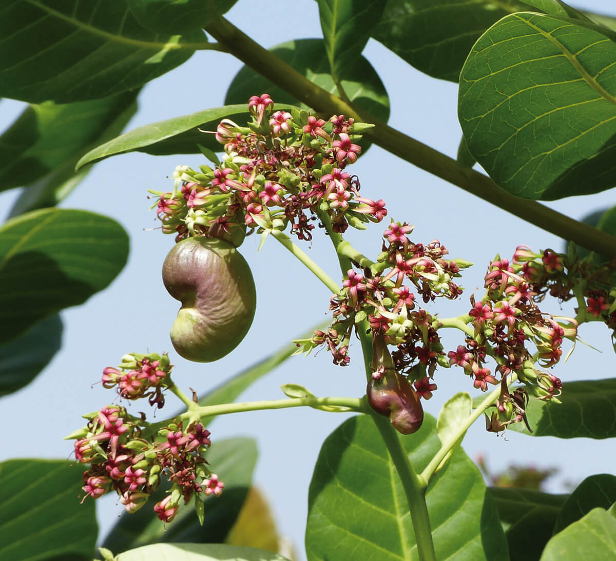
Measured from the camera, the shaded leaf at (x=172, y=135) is 350 millimetres away.
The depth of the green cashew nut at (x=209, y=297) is 338 millimetres.
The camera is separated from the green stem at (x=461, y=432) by 353 millimetres.
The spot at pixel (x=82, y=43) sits 420 millimetres from the camera.
